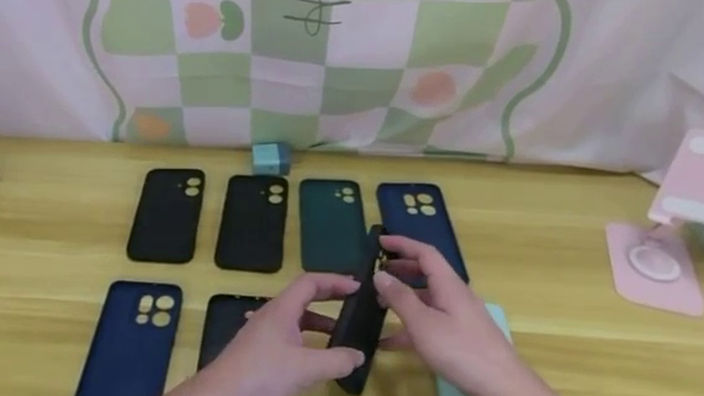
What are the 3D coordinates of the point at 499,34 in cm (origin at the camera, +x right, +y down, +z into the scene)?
(14.5, -18.2, 61.4)

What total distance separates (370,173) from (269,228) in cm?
15.6

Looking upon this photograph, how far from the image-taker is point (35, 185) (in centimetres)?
67.1

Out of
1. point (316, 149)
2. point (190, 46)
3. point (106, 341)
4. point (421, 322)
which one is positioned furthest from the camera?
point (316, 149)

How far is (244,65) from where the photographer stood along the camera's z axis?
65.5cm

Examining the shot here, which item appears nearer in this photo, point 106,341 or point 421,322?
point 421,322

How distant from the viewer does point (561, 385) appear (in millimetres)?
596

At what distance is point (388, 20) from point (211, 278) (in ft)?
1.13

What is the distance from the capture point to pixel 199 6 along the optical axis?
1.926 feet

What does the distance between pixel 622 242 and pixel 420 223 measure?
21.9 centimetres

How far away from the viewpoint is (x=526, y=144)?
2.500 ft

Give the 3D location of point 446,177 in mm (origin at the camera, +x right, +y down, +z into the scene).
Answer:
(114, -30, 768)

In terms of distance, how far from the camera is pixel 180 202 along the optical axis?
0.69m

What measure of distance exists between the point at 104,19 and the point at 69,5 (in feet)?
0.13

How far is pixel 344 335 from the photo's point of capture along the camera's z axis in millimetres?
480

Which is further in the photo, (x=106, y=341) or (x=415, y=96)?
(x=415, y=96)

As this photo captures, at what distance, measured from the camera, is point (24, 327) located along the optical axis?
53.1cm

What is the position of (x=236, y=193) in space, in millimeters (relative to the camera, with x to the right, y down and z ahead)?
(-140, -6, 711)

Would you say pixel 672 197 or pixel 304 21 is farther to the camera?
pixel 672 197

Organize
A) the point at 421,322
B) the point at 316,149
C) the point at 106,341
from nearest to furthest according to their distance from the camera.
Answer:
the point at 421,322 < the point at 106,341 < the point at 316,149

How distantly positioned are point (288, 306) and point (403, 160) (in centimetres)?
39.1

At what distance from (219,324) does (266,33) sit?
1.106ft

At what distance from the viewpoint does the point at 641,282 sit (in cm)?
69.6
